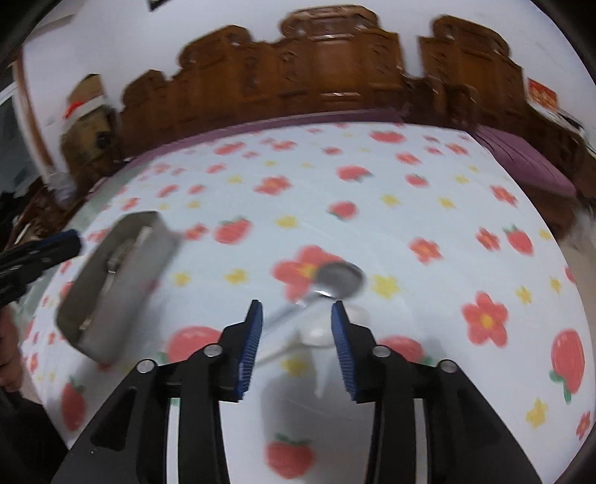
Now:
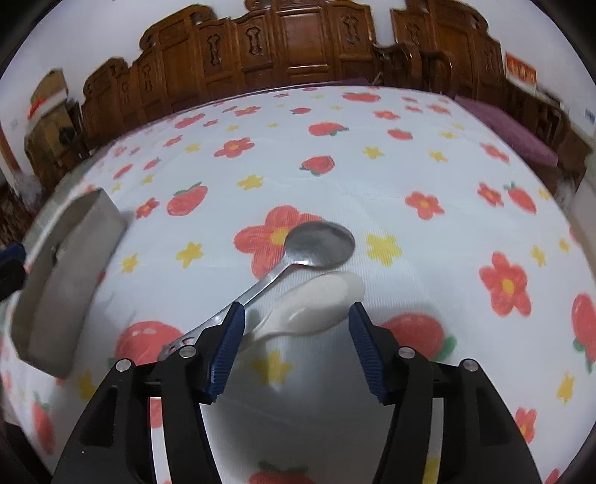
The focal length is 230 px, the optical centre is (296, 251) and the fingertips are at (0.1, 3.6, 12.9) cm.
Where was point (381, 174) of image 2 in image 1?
[394, 222]
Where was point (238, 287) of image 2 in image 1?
[273, 307]
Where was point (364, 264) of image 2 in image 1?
[369, 297]
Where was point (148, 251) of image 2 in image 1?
[198, 270]
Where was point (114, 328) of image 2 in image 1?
[165, 329]
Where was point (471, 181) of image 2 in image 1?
[472, 226]
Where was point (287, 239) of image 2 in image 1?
[314, 273]
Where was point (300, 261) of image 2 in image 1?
[322, 292]
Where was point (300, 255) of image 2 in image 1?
[323, 288]
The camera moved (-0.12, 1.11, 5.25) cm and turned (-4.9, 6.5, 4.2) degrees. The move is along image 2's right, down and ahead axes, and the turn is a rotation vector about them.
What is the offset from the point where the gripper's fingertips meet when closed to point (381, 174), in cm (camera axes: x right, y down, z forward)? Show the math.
In image 1: (394, 222)
Lens distortion: too large to triangulate
Depth by eye ≈ 20.2 cm
Right of the camera ≈ 8.2 cm
Down from the camera ≈ -7.4 cm
Offset = (right, down, depth) - fingertips = (8.2, -7.4, 20.2) - (0.1, 3.6, 12.9) = (8.1, -11.0, 7.3) cm
Between the fingers? no
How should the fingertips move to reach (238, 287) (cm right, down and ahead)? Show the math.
In image 1: (273, 307)
Lens distortion: too large to triangulate
Depth by eye ≈ 14.8 cm
Right of the camera ≈ -3.9 cm
Down from the camera ≈ 2.4 cm
Offset = (right, down, depth) - fingertips = (-3.9, 2.4, 14.8) - (0.1, 3.6, 12.9) = (-4.0, -1.2, 1.9) cm
Between the fingers? no
